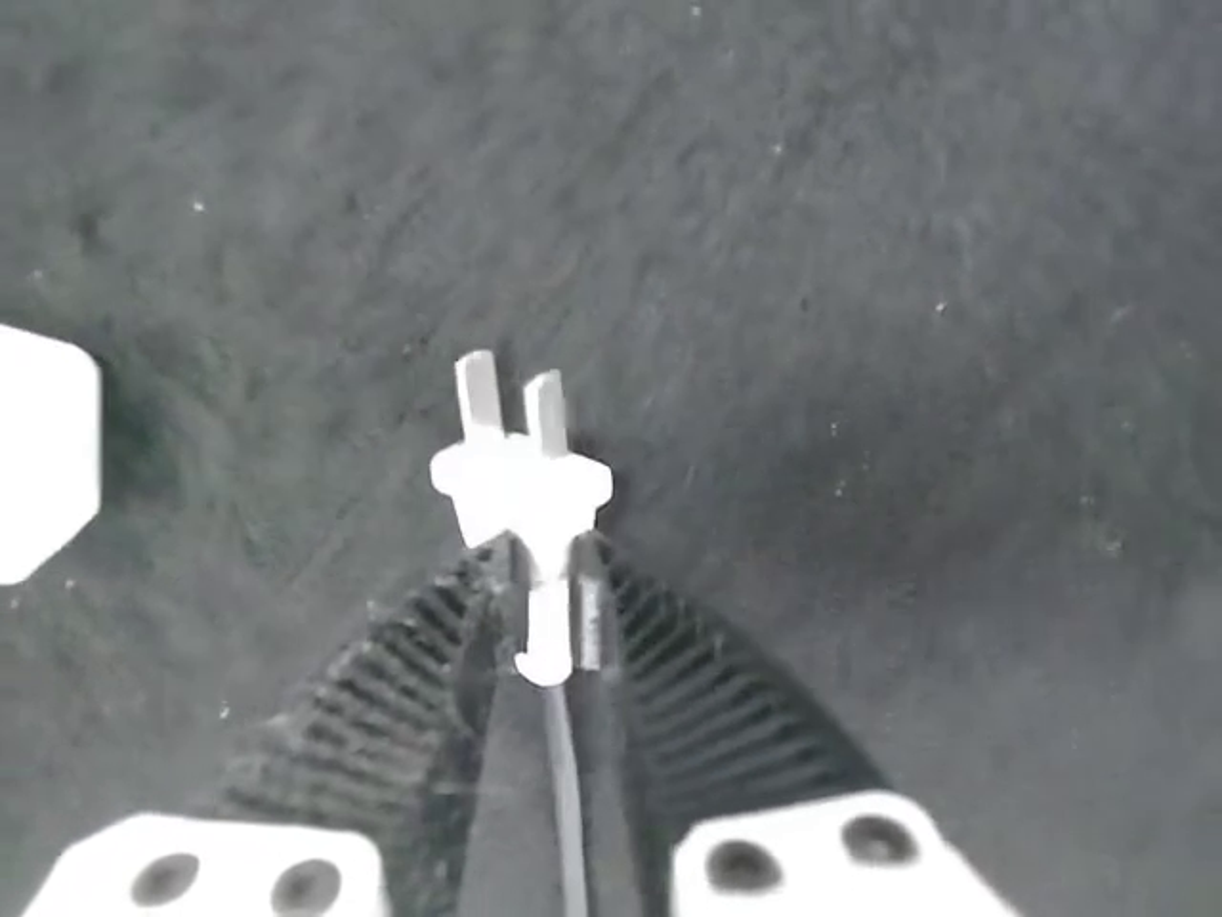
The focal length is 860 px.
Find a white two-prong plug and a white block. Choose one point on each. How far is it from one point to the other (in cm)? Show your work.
White two-prong plug: at (522, 476), depth ≈ 11.8 cm
White block: at (39, 447), depth ≈ 11.9 cm
Offset in the image plane ≈ 6.6 cm
Depth offset = 11.9 - 11.8 = 0.1 cm
Straight-line distance = sqrt(offset in the image plane^2 + depth offset^2) = sqrt(6.6^2 + 0.1^2) = 6.6 cm
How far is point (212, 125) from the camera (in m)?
0.107
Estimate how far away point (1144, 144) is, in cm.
10.7
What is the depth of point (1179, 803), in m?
0.155
